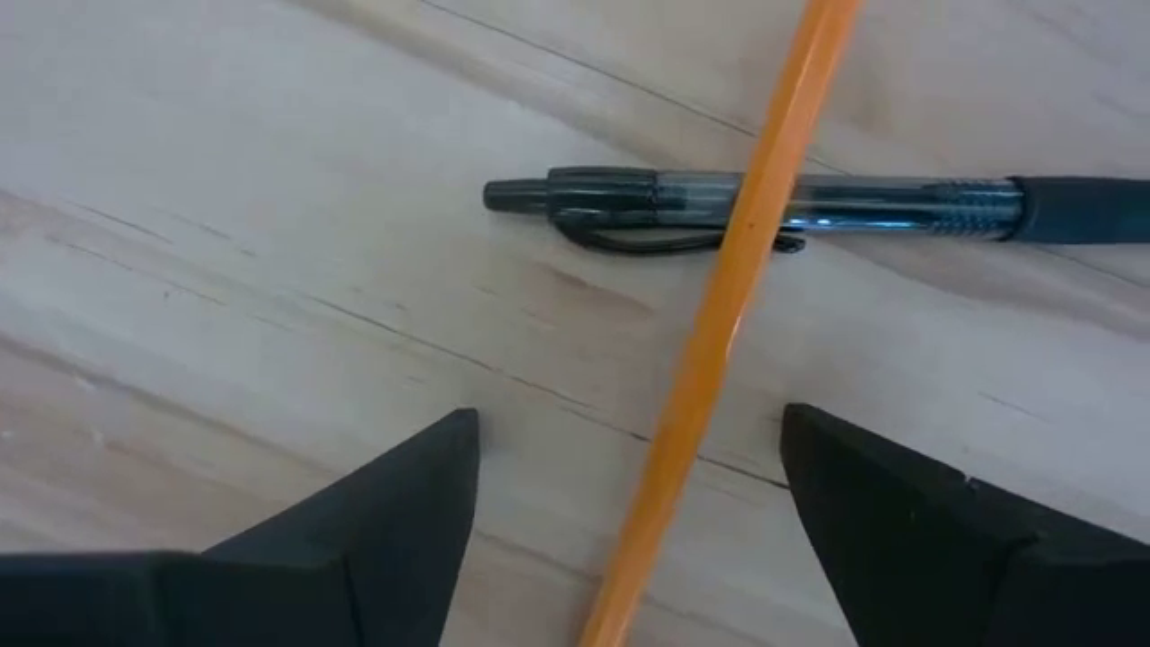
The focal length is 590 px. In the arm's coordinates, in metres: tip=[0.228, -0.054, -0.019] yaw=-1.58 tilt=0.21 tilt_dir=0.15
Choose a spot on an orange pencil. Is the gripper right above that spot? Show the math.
Orange pencil: pixel (721, 342)
Spot straight below the gripper: (633, 425)
Error right in the picture: about 0.013 m
Error up in the picture: about 0.018 m
Picture right, in the arm's axes = (cos(yaw), sin(yaw)) = (cos(-1.58), sin(-1.58)) = (-0.009, -1.000)
Picture up, in the arm's axes = (-sin(yaw), cos(yaw)) = (1.000, -0.009)
Move = error right * picture right + error up * picture up = 0.013 * (-0.009, -1.000) + 0.018 * (1.000, -0.009) = (0.018, -0.013) m
Target = tip + move = (0.228, -0.054) + (0.018, -0.013) = (0.246, -0.067) m
Length of the move = sqrt(0.018^2 + (-0.013)^2) = 0.022 m
Lined up (within 0.02 m)? 0.022 >= 0.02, so no
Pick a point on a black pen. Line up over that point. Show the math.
Black pen: pixel (789, 203)
Spot straight below the gripper: (633, 425)
Error right in the picture: about 0.026 m
Error up in the picture: about 0.040 m
Picture right, in the arm's axes = (cos(yaw), sin(yaw)) = (cos(-1.58), sin(-1.58)) = (-0.009, -1.000)
Picture up, in the arm's axes = (-sin(yaw), cos(yaw)) = (1.000, -0.009)
Move = error right * picture right + error up * picture up = 0.026 * (-0.009, -1.000) + 0.040 * (1.000, -0.009) = (0.040, -0.026) m
Target = tip + move = (0.228, -0.054) + (0.040, -0.026) = (0.268, -0.080) m
Length of the move = sqrt(0.040^2 + (-0.026)^2) = 0.048 m
Lined up already (within 0.02 m)? 0.048 >= 0.02, so no
